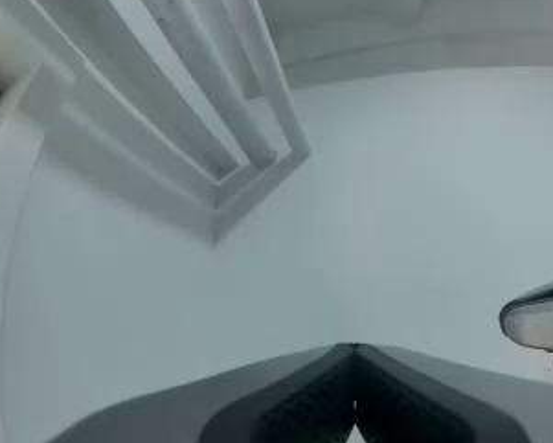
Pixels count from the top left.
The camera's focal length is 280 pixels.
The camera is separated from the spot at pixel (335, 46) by 1859 mm.
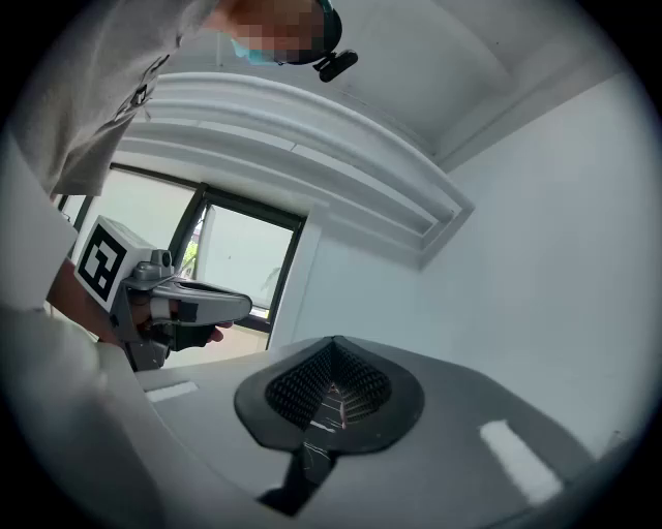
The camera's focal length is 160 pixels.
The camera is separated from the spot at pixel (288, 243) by 1358 mm.
